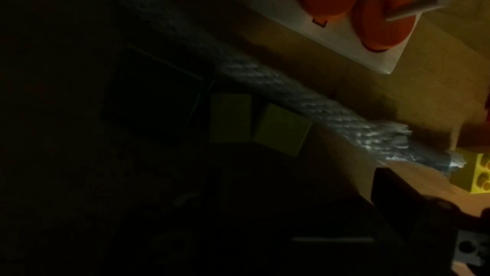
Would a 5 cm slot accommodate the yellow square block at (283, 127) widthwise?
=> Yes.
